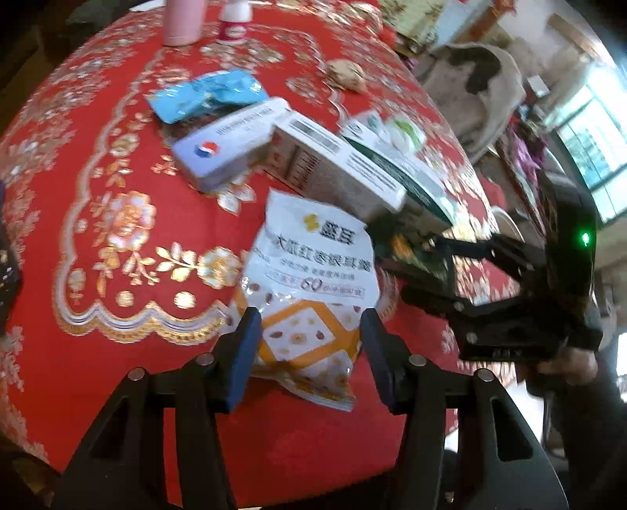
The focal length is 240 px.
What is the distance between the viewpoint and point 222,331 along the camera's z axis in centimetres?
13.8

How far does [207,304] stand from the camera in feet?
0.462

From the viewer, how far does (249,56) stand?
9.89 inches

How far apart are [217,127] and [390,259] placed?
17.3 cm

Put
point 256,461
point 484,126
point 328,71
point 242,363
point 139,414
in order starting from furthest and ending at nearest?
point 484,126, point 328,71, point 256,461, point 242,363, point 139,414

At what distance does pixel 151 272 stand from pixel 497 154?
7.311 ft

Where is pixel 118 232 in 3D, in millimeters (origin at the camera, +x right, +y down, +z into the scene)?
(-138, -17, 132)

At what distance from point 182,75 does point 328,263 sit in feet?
0.935

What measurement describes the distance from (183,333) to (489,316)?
19.1 cm

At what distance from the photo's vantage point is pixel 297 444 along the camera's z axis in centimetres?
12.6

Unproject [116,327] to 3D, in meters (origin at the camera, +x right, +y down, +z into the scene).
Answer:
(-0.125, 0.046, 0.114)

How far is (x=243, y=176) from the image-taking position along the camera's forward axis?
0.588 ft

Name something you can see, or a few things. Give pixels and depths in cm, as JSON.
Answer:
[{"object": "white-and-orange snack pouch", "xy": [313, 274], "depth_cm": 14.1}]

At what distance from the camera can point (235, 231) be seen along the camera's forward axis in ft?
0.534

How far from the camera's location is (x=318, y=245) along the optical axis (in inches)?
5.88

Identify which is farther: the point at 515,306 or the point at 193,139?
the point at 193,139

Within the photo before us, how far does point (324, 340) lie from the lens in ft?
0.411

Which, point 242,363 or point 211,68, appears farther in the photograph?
point 211,68
